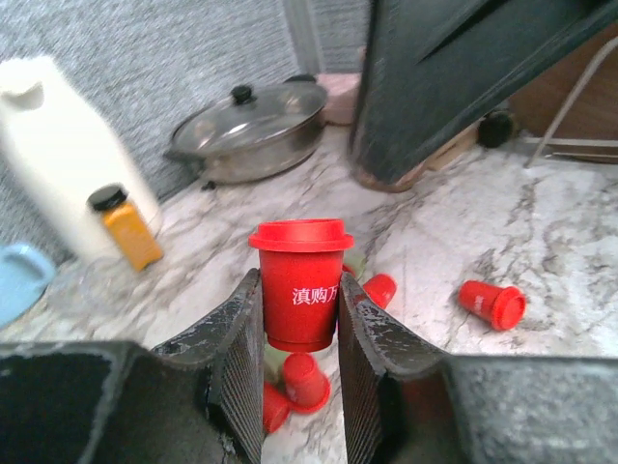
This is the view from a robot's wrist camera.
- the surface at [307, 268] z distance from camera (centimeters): 12.0
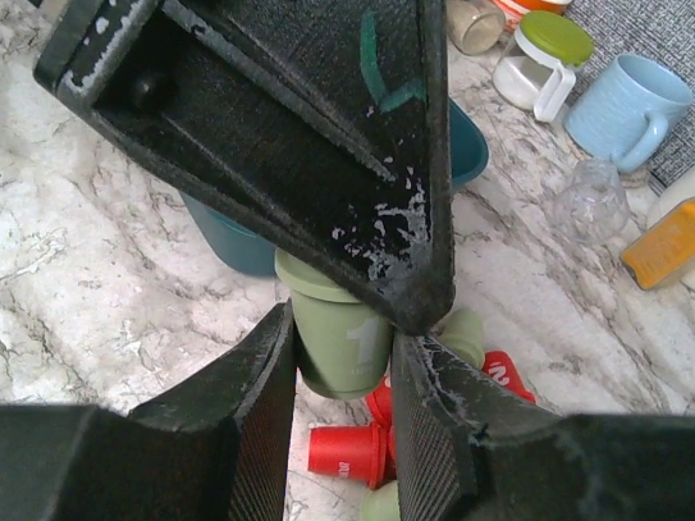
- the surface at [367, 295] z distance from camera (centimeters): 10.7
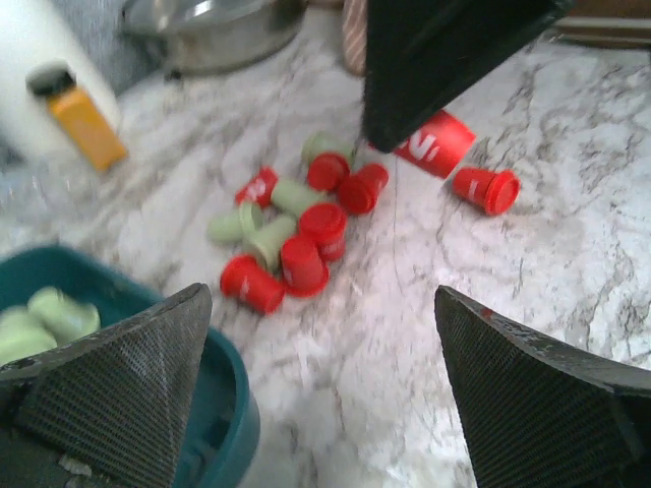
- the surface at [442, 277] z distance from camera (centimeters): 29.4
